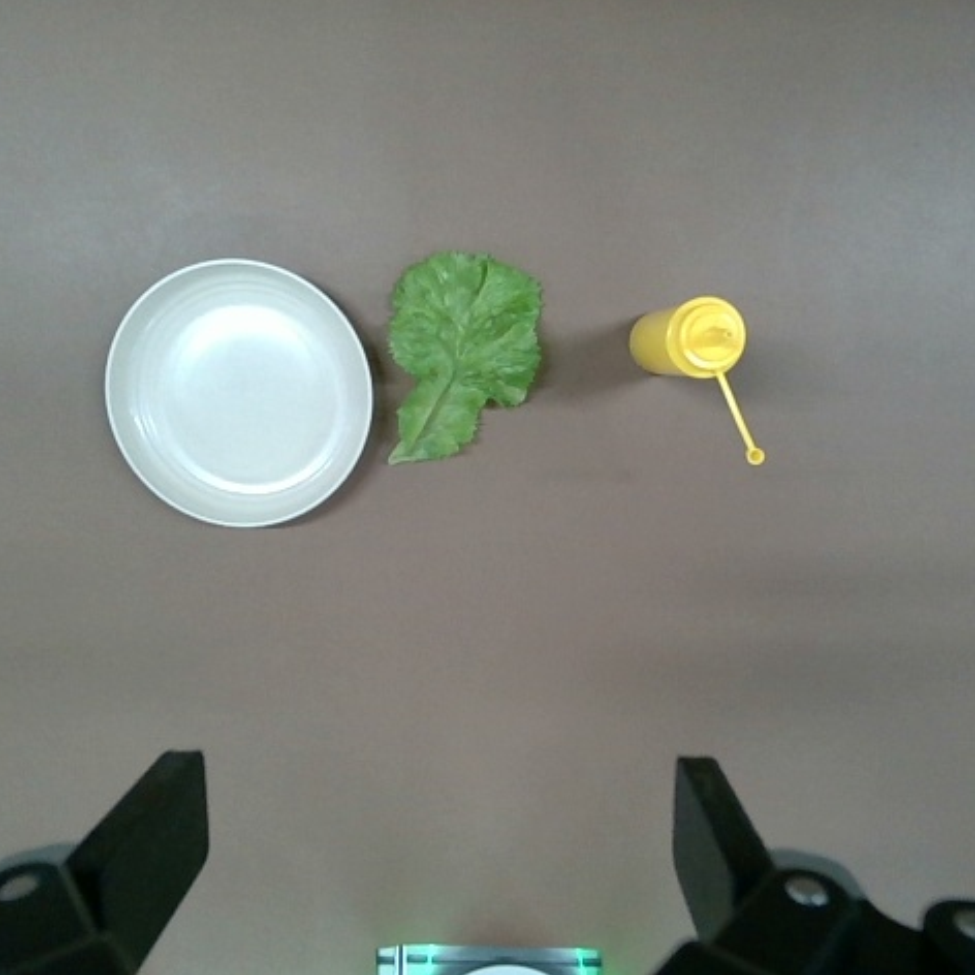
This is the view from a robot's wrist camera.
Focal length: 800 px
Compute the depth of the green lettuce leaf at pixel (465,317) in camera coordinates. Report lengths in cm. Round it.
59 cm
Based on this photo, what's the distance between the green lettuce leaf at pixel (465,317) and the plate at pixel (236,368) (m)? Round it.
0.18 m
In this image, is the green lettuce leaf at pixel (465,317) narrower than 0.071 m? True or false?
false
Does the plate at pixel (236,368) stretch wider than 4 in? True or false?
true
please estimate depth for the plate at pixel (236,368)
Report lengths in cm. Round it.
61 cm
